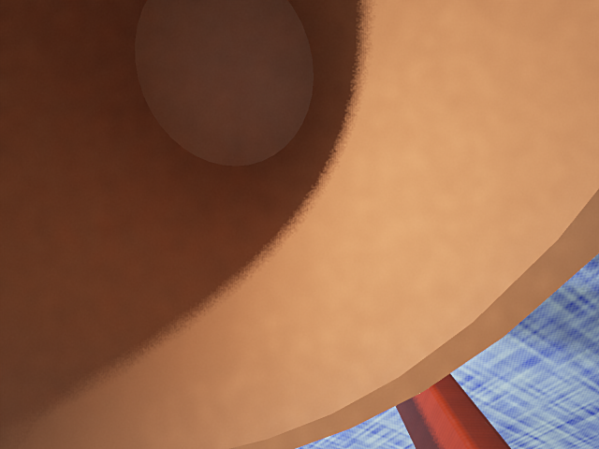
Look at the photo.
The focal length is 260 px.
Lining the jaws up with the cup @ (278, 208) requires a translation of 1.7 cm to the left and 4.8 cm up.
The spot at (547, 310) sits 11.7 cm from the gripper's fingertips.
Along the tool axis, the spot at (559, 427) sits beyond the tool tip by 1.1 cm.
